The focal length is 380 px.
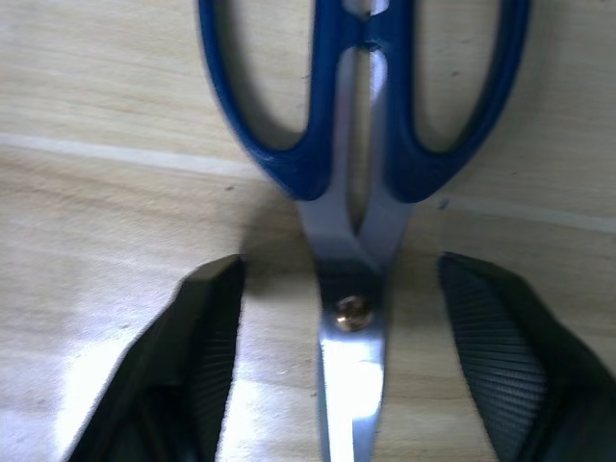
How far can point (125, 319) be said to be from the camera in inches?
4.13

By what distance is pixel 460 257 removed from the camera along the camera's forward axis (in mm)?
98

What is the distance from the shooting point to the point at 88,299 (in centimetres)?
10.4

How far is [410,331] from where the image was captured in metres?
0.10

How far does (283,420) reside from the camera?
0.354 feet

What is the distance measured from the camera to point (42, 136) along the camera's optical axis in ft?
0.33

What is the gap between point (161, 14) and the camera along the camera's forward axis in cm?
9.9

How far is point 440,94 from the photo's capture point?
0.10m

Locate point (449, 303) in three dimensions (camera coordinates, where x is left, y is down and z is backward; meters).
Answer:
(-0.037, 0.019, -0.098)

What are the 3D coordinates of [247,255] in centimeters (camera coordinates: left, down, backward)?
(1.6, 0.6, -10.3)

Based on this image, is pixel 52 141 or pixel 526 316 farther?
pixel 52 141

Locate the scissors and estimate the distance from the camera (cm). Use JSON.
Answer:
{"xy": [358, 184], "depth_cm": 10.0}

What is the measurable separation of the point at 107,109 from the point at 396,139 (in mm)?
77

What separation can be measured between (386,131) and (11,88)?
0.328 ft

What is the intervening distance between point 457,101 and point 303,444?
0.10 metres

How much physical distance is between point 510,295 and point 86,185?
0.11 m

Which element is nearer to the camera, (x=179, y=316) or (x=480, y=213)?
(x=179, y=316)
